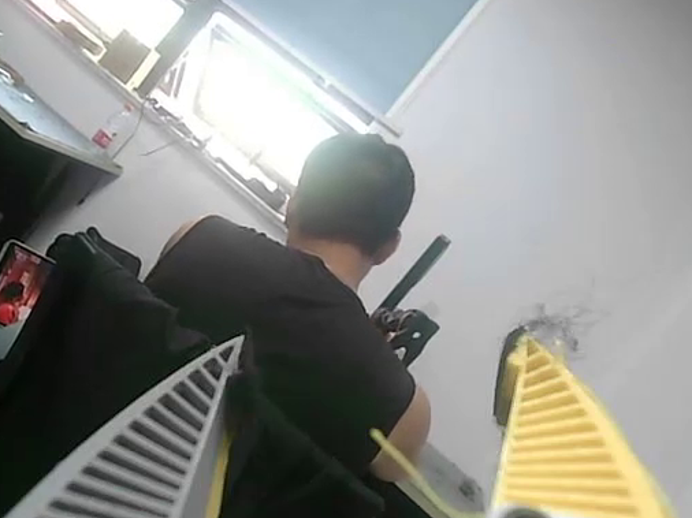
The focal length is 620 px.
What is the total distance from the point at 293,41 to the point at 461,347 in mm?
963

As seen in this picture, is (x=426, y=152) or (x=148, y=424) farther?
(x=426, y=152)

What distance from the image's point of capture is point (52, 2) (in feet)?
6.26

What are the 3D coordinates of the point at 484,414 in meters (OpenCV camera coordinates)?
(0.357, 0.401, 1.644)

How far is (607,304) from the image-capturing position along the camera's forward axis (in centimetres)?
158.9

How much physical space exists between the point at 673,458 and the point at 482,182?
0.80m

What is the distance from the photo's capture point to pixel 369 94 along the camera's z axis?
66.61 inches

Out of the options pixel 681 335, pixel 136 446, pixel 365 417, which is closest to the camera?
pixel 136 446

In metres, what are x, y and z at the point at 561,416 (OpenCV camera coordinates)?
(0.036, 0.026, 0.107)

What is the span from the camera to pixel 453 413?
5.421ft

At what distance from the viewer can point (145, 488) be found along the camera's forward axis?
0.291 ft

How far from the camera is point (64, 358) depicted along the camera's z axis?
2.088ft

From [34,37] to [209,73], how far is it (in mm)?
611

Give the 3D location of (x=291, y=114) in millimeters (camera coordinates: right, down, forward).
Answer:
(-149, -400, 1694)

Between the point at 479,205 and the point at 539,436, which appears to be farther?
the point at 479,205

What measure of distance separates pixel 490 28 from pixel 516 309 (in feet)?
2.46

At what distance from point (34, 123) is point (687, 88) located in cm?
165.1

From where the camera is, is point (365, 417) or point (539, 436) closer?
point (539, 436)

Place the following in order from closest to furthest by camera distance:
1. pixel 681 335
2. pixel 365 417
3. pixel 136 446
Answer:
pixel 136 446, pixel 365 417, pixel 681 335

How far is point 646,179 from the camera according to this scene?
5.212ft

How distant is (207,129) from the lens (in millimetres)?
1735

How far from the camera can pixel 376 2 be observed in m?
1.71

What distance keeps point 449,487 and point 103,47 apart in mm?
1602
